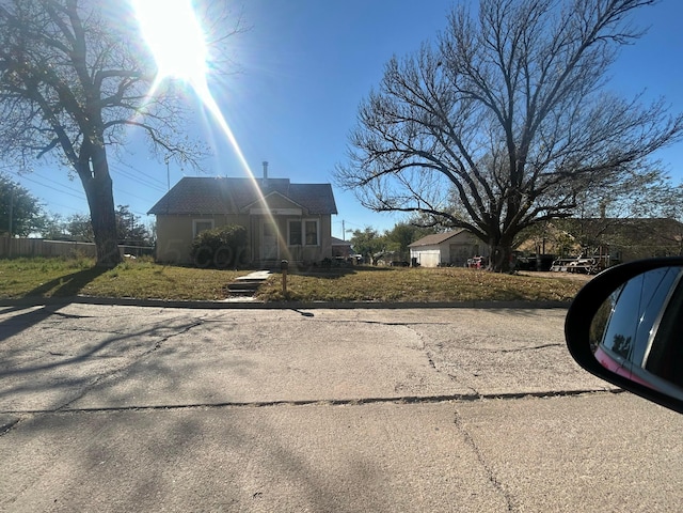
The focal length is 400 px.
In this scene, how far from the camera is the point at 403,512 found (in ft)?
7.39

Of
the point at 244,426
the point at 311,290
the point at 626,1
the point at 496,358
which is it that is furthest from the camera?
the point at 626,1

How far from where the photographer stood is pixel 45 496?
2408 millimetres

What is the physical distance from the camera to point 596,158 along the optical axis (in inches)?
660

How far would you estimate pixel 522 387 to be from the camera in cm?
426

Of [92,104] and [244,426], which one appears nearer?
[244,426]

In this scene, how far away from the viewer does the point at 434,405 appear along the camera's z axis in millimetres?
3812

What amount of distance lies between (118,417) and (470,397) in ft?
10.9

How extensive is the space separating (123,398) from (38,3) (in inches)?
666

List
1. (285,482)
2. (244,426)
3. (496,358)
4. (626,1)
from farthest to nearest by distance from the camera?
(626,1)
(496,358)
(244,426)
(285,482)

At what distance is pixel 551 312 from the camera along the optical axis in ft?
30.7

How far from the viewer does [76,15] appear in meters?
15.7

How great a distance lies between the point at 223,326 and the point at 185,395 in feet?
11.2

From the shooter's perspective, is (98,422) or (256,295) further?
(256,295)

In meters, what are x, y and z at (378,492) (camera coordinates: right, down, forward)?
(0.23, 1.45, 2.45)

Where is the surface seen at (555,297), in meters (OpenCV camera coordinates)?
(5.87, 1.13, 10.85)

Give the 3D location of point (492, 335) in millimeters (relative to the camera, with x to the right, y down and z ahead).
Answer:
(2585, 1343, 6773)

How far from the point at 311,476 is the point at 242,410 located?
1.25 m

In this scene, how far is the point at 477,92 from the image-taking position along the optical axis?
1928cm

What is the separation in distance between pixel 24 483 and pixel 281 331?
4570 mm

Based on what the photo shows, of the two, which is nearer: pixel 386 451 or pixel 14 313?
pixel 386 451

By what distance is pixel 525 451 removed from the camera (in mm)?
2922

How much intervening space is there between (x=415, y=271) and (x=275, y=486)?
14907mm
